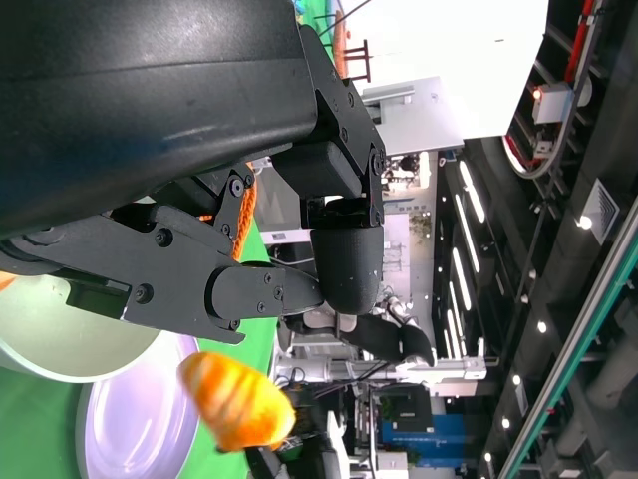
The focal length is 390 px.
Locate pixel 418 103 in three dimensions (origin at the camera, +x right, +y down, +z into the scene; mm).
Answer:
(370, -549, 1556)

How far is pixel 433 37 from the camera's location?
1.876 meters

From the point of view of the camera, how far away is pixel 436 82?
1.638 metres

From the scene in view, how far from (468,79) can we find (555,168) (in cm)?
321.2

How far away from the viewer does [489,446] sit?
5769mm

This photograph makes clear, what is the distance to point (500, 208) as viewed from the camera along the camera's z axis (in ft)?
19.062

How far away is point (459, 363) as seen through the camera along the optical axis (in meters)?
2.544

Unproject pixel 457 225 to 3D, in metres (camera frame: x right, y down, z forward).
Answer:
(2.047, -0.241, 6.072)

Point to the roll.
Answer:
[234, 400]

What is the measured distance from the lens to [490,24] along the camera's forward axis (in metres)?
1.825

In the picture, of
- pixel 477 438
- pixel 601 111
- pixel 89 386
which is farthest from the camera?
pixel 477 438

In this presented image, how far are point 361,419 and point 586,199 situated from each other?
123.24 inches

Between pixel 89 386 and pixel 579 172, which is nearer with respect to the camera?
pixel 89 386

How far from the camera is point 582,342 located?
13.236 feet

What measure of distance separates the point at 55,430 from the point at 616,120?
4.323 meters

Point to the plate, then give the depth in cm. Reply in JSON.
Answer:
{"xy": [131, 430], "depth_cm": 40.0}

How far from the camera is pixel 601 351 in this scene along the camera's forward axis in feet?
13.902

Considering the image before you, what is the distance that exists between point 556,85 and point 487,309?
3.557 meters

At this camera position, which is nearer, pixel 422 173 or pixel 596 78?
pixel 596 78
